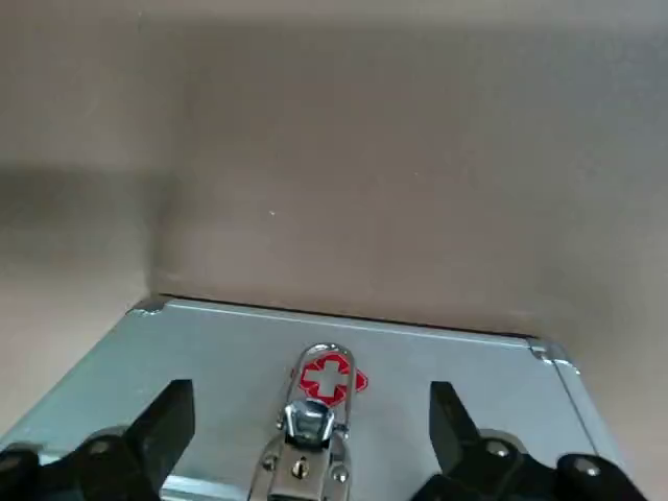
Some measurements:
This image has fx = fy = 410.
Operator: What is the depth value of pixel column 613, row 335?
Robot: 223 mm.
Operator: i need the depth for the latch near column 312, row 422
Robot: 153 mm.
Operator: what is distance of pixel column 460, row 312 to the camera
Robot: 230 mm.
Operator: Pixel column 563, row 65 is less than 73 mm from camera, true? Reply YES or NO.
Robot: NO.
Operator: Pixel column 210, row 279 farther than pixel column 424, row 103 by?
Robot: 61 mm.
Operator: Pixel column 192, row 401 is how far from the camera?
Robot: 139 mm.
Operator: Need depth of pixel column 256, row 343 from the camera.
Robot: 213 mm.
